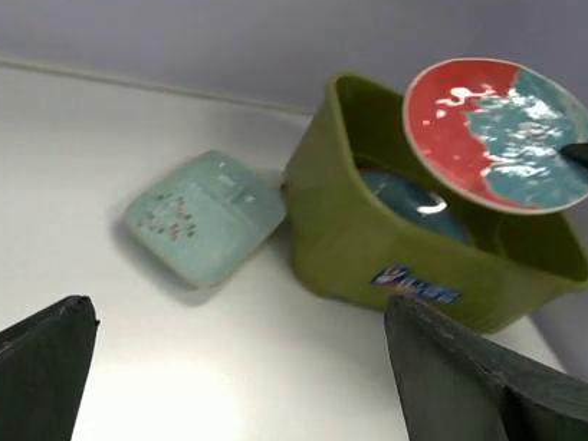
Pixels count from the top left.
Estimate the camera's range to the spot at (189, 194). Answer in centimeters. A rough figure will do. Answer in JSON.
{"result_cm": 66}
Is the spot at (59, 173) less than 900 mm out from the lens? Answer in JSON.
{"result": true}
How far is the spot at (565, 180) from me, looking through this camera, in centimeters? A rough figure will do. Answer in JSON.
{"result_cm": 58}
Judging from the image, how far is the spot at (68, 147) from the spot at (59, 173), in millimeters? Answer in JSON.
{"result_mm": 45}
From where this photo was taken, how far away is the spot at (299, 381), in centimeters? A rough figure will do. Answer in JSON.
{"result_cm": 58}
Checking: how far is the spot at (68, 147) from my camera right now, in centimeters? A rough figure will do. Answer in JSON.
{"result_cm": 63}
